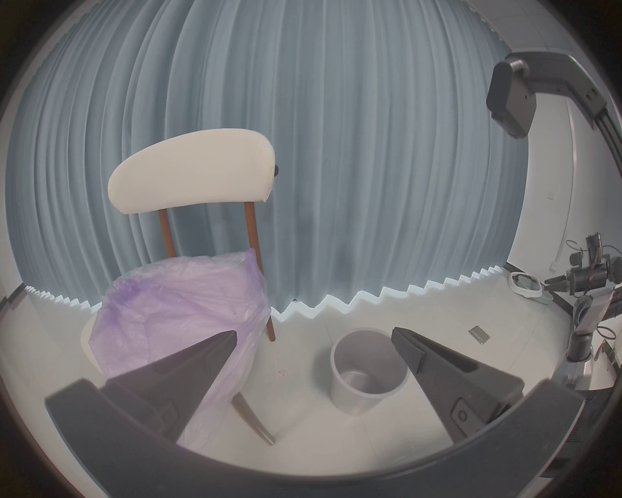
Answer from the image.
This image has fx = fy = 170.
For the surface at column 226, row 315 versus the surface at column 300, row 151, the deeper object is the surface at column 300, row 151.
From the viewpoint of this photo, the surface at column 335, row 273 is 35.6 inches away.
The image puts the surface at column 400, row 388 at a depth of 12.1 inches.
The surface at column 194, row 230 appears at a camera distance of 24.9 inches.
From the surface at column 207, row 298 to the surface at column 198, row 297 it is 0.8 inches.
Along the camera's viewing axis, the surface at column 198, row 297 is 10.8 inches out.
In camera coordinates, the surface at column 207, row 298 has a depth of 11.0 inches.
